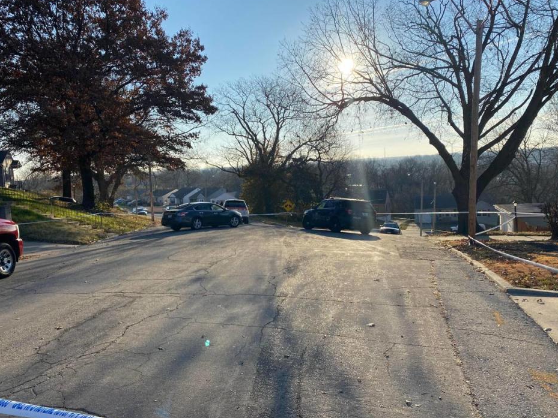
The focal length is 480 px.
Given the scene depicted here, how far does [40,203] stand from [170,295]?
69.9 ft

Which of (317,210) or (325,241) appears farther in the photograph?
(317,210)

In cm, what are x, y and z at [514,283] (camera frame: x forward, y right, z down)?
(869, 429, 136)

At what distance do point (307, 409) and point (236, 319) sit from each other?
2.78 metres

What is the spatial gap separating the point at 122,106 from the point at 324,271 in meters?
19.9

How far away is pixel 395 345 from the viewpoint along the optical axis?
5.56 metres

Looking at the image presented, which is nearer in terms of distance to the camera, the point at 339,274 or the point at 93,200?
the point at 339,274

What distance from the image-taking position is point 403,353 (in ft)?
17.4

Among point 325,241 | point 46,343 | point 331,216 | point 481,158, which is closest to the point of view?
point 46,343

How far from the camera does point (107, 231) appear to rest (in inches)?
874

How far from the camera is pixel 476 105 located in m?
14.3

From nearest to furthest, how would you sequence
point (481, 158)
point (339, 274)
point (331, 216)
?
point (339, 274) → point (331, 216) → point (481, 158)

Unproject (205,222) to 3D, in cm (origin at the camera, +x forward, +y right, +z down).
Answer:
(2301, -355, 67)

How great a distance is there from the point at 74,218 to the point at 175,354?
20.1 metres

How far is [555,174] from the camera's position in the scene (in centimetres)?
5694

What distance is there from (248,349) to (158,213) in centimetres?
6704

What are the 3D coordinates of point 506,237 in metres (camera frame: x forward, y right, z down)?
(19.69, 9.38, 1.19)

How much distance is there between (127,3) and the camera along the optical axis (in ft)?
88.4

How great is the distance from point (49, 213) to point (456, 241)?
60.3 ft

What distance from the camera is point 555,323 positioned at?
20.7 feet

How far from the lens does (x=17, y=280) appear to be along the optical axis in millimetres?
9855

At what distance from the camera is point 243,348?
545cm

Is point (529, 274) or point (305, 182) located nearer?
point (529, 274)
